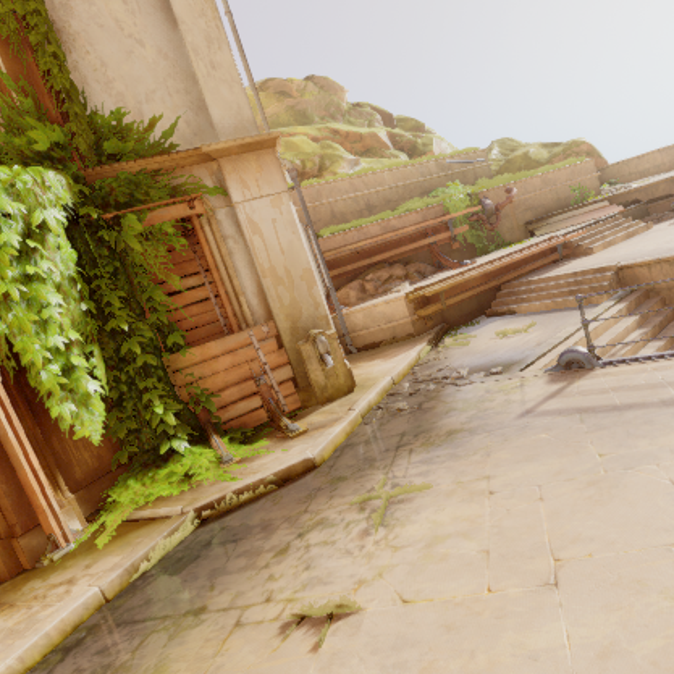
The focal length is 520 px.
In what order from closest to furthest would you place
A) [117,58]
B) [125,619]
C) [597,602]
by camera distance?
[597,602] → [125,619] → [117,58]

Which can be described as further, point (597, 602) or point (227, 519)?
point (227, 519)

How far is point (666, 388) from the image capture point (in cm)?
542

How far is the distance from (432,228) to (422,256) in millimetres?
900

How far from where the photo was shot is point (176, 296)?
28.2 ft

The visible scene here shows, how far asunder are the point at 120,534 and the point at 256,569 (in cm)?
239

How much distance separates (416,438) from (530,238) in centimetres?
1167

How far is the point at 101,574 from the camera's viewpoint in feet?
17.8

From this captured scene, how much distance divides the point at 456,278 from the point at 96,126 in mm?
7859

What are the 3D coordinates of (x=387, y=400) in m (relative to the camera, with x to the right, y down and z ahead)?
(0.86, 1.05, 8.54)

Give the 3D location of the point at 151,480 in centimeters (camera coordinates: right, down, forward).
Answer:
(-255, 201, 745)

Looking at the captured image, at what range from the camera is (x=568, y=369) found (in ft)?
23.0

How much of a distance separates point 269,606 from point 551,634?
2238 millimetres

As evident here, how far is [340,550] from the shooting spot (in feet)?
15.1

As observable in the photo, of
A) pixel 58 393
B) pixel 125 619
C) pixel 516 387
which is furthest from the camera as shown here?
pixel 516 387

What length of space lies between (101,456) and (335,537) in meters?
4.39

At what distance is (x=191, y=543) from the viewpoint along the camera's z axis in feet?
19.0

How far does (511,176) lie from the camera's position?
1728cm

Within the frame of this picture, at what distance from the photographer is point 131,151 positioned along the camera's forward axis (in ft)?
27.3

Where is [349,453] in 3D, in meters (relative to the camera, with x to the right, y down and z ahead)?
(0.20, 1.54, 6.81)

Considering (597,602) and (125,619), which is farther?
(125,619)

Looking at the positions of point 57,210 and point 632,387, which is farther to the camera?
point 57,210

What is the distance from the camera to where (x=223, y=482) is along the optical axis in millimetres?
6839
